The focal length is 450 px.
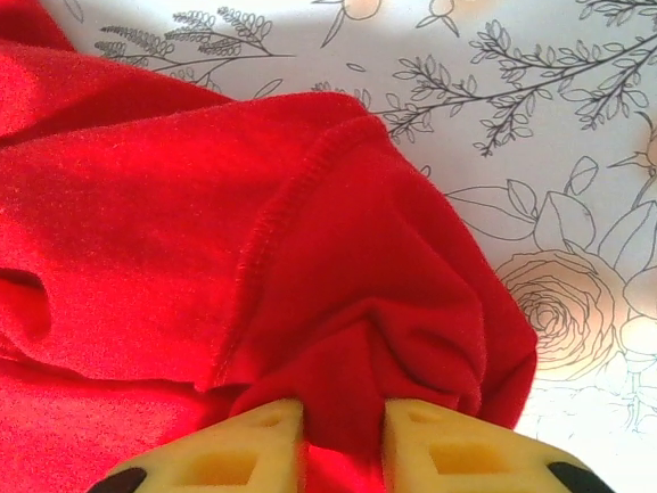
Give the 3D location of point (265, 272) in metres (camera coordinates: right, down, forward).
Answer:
(-0.012, 0.005, 0.087)

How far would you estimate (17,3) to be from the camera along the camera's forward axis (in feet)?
0.494

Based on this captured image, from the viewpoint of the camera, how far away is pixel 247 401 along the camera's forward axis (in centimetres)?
8.6

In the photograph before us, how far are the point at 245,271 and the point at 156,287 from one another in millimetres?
20

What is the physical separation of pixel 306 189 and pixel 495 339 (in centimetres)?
6.2

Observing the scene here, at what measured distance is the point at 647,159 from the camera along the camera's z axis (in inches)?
4.36

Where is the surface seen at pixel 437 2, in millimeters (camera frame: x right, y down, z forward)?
(30, -67, 120)

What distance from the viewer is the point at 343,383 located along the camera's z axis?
0.085 metres

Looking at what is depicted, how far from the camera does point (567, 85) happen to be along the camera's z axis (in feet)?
0.373

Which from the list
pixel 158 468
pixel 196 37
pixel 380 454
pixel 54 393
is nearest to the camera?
pixel 158 468

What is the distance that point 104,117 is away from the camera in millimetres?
117

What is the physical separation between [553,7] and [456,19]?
0.025 metres

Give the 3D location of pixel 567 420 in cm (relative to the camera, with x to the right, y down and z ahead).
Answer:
(6.9, 5.0, 12.5)

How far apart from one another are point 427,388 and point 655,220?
77mm

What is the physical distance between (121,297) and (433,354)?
0.065m

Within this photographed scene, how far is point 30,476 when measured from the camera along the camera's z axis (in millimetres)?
127

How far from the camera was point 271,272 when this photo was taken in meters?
0.087

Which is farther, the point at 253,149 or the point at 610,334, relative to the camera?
the point at 610,334

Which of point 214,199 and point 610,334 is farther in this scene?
point 610,334

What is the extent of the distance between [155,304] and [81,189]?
3.0 centimetres

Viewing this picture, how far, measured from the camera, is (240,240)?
89 millimetres

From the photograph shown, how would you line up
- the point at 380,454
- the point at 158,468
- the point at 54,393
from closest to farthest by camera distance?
1. the point at 158,468
2. the point at 380,454
3. the point at 54,393

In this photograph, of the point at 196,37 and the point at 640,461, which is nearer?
the point at 640,461
